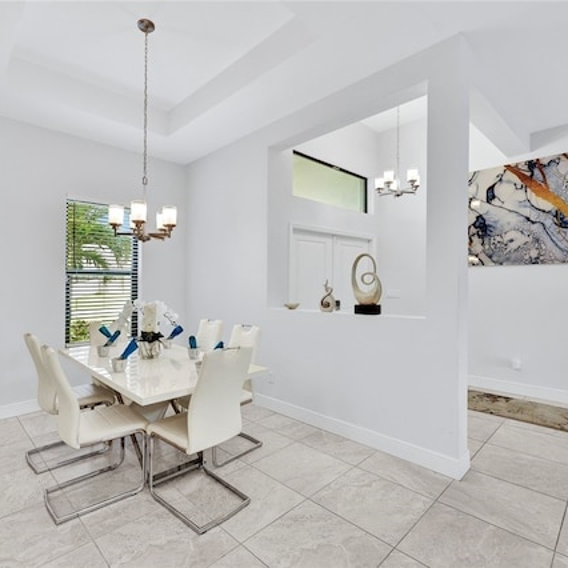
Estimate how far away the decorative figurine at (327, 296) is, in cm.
353.0
